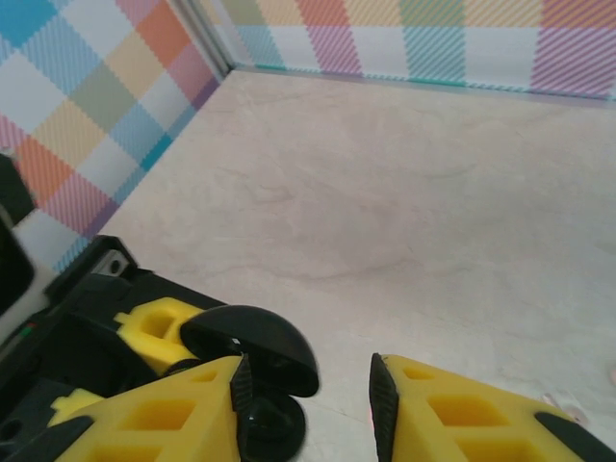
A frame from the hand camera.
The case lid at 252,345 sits 3 cm from the gripper's fingertips.
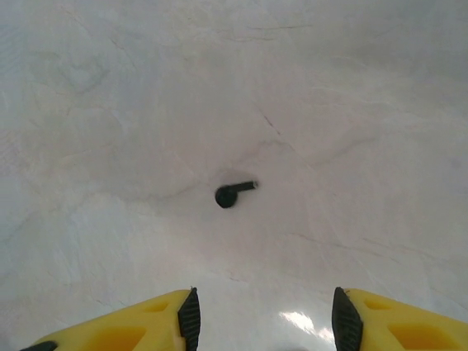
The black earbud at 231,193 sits 14 cm from the gripper's fingertips.
